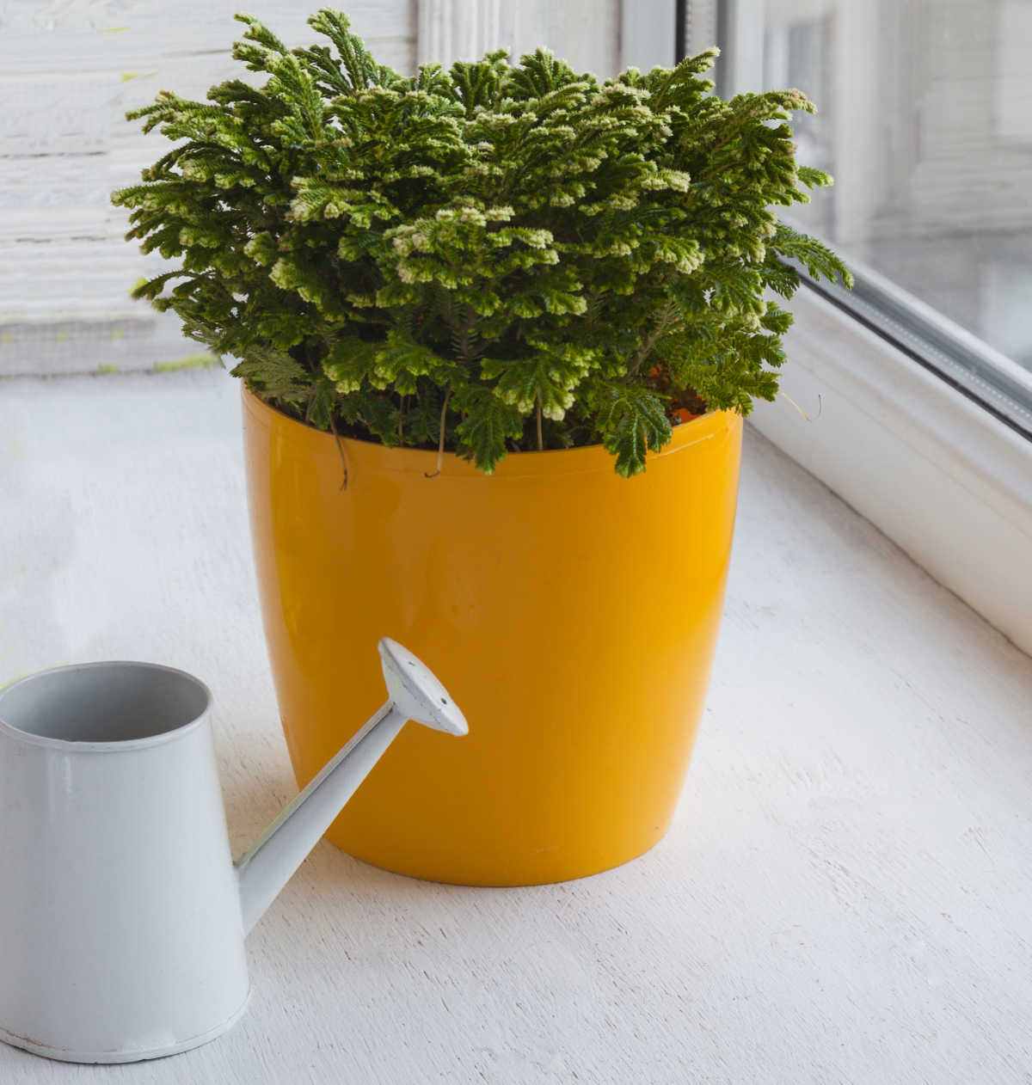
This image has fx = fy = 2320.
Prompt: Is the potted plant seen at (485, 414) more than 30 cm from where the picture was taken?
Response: yes

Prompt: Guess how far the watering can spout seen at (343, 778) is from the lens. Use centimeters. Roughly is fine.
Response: The depth is 67 cm.

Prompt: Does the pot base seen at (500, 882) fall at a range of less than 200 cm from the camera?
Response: yes

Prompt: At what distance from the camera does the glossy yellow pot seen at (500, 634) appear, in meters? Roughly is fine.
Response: Close to 0.69 m.

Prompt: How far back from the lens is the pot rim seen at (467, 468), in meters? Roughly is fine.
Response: The camera is 0.67 m from the pot rim seen at (467, 468).

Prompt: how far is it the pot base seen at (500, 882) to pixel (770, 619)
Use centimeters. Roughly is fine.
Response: Estimated: 24 cm.

